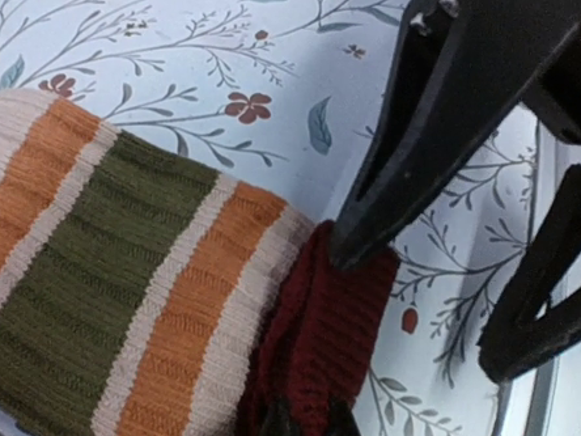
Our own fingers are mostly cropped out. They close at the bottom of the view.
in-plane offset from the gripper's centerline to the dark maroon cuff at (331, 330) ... 0 cm to the right, 2 cm up
